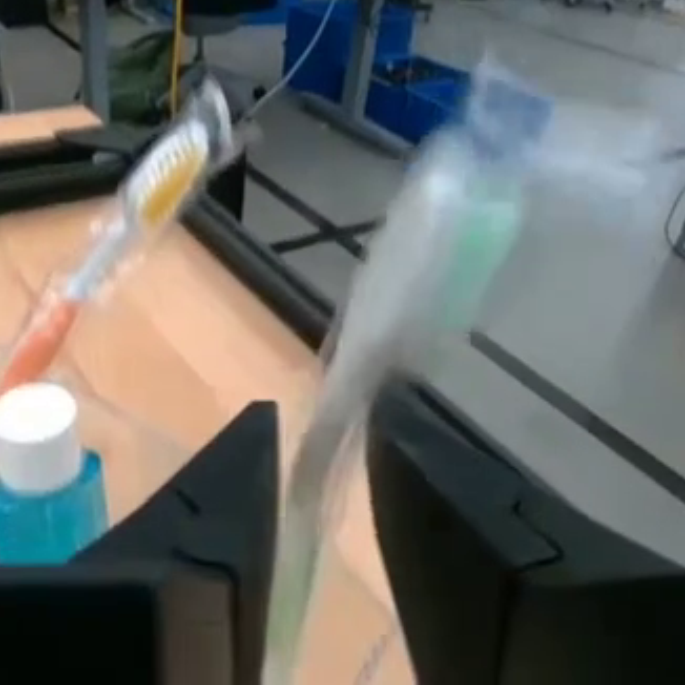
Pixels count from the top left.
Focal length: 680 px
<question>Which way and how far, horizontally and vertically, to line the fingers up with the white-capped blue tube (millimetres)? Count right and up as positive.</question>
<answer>[-67, -47]</answer>
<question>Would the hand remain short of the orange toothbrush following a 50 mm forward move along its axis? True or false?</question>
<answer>True.</answer>
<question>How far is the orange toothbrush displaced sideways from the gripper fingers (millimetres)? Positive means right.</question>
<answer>-72</answer>
